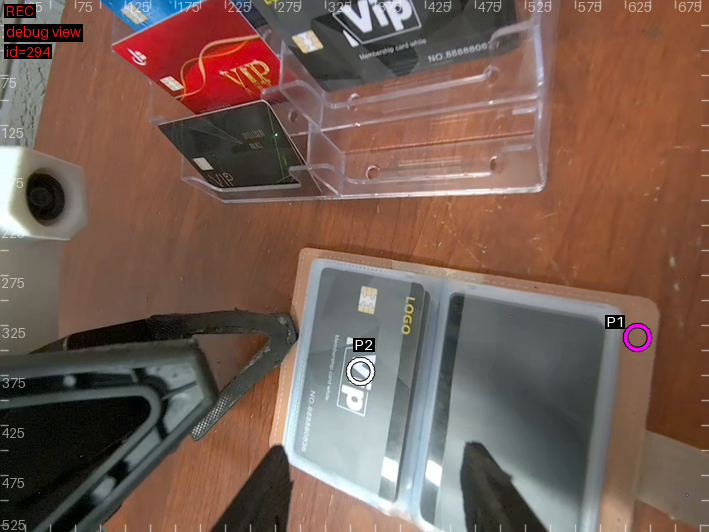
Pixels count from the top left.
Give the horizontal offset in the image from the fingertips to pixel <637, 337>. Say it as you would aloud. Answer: Right: nine centimetres.
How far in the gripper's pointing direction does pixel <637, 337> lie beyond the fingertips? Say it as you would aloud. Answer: Four centimetres.
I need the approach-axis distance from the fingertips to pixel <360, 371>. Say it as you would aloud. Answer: Six centimetres.
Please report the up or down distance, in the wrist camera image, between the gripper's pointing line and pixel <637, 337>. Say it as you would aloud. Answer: Up: one centimetre.
